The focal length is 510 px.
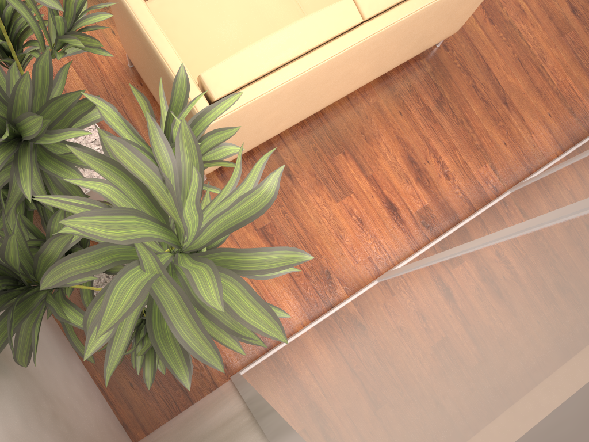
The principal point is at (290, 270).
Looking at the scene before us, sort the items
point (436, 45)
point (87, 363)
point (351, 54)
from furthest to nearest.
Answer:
point (436, 45) > point (87, 363) > point (351, 54)

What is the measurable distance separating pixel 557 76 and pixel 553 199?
2.11 meters

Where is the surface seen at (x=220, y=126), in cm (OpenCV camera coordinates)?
(-31, -62, 221)

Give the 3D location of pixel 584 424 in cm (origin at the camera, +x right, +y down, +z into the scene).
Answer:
(26, 14, 45)

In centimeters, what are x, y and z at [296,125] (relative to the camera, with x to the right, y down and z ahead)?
(3, -87, 304)

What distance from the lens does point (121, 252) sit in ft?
4.05

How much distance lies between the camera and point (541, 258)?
3.67ft

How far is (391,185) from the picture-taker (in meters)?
3.09

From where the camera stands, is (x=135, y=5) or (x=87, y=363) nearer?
(x=135, y=5)

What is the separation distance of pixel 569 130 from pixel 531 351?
324cm

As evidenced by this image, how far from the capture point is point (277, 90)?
7.29ft

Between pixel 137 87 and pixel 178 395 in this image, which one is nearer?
pixel 178 395

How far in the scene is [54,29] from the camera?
5.87 ft

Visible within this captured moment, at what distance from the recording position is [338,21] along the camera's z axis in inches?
89.0

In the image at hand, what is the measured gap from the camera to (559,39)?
135 inches

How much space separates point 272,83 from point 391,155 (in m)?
1.16

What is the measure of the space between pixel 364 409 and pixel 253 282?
80.0 inches

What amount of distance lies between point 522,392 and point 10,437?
4.61ft

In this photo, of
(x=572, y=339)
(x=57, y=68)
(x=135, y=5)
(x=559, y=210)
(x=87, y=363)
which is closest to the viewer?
(x=572, y=339)

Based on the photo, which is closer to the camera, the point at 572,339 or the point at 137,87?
the point at 572,339

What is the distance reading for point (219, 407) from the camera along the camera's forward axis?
2.02 m

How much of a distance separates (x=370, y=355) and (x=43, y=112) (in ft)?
3.96

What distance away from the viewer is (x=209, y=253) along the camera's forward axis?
3.70 ft
